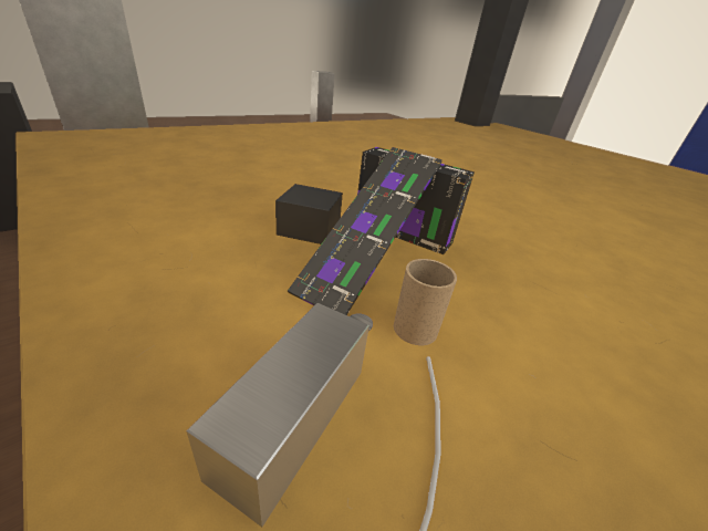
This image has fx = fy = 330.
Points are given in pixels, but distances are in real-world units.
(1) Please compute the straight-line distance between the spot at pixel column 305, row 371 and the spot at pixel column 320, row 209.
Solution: 9.6 inches
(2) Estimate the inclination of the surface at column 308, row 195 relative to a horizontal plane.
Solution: 0°
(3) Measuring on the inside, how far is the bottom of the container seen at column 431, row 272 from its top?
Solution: 2.2 inches
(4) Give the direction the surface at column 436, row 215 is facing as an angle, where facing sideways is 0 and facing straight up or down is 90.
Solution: 0°
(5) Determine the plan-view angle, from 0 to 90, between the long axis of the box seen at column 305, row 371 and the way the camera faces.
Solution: 23°
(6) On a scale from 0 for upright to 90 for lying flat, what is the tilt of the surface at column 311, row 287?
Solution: 61°
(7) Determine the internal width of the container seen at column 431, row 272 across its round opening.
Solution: 1.5 inches
